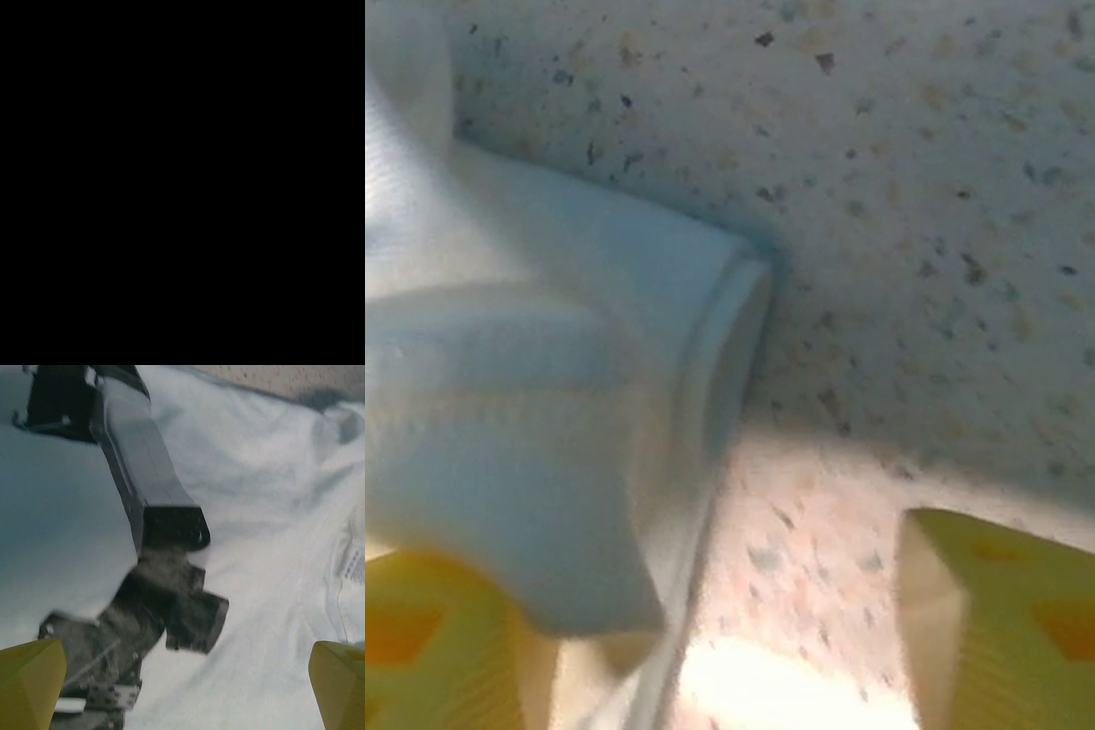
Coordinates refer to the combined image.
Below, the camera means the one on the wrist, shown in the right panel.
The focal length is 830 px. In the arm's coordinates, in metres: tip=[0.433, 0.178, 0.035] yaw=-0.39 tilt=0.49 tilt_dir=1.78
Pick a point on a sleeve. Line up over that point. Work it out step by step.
Sleeve: pixel (482, 403)
Spot straight below the gripper: (773, 486)
Offset right in the image ~ -0.021 m
Offset up in the image ~ 0.019 m
Image right, in the arm's axes = (cos(yaw), sin(yaw)) = (cos(-0.39), sin(-0.39)) = (0.925, -0.380)
Image up, in the arm's axes = (-sin(yaw), cos(yaw)) = (0.380, 0.925)
Move = offset right * image right + offset up * image up = -0.021 * (0.925, -0.380) + 0.019 * (0.380, 0.925) = (-0.012, 0.026) m
New position = tip + move = (0.433, 0.178) + (-0.012, 0.026) = (0.421, 0.204) m
Distance to move = sqrt((-0.012)**2 + 0.026**2) = 0.029 m
Lined up before the move (within 0.02 m)? 0.029 >= 0.02, so no
